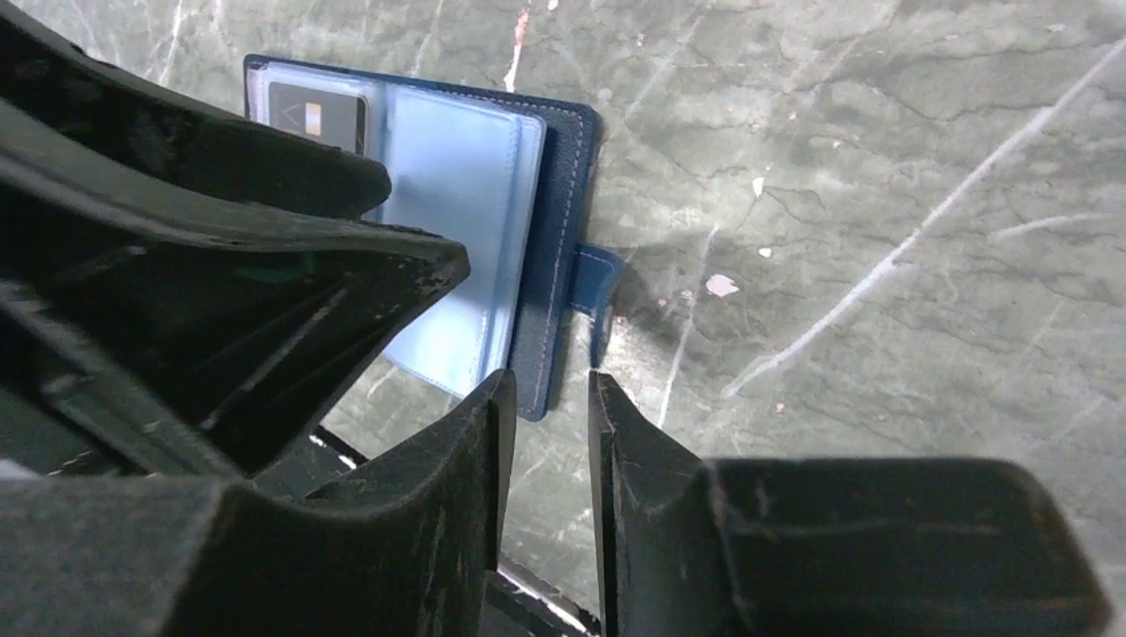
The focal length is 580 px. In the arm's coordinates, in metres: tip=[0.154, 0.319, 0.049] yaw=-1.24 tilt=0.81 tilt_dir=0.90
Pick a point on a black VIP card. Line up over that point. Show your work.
Black VIP card: pixel (321, 116)
Going straight down, the gripper lands at: (618, 351)
Gap right in the picture ≈ -0.115 m
Gap up in the picture ≈ 0.078 m
Picture right, in the arm's axes = (cos(yaw), sin(yaw)) = (cos(-1.24), sin(-1.24)) = (0.325, -0.946)
Picture up, in the arm's axes = (-sin(yaw), cos(yaw)) = (0.946, 0.325)
Move = gap right * picture right + gap up * picture up = -0.115 * (0.325, -0.946) + 0.078 * (0.946, 0.325) = (0.036, 0.134) m
Target = tip + move = (0.154, 0.319) + (0.036, 0.134) = (0.190, 0.453) m
Length of the move = sqrt(0.036^2 + 0.134^2) = 0.139 m
Already lined up (within 0.02 m)? 0.139 >= 0.02, so no
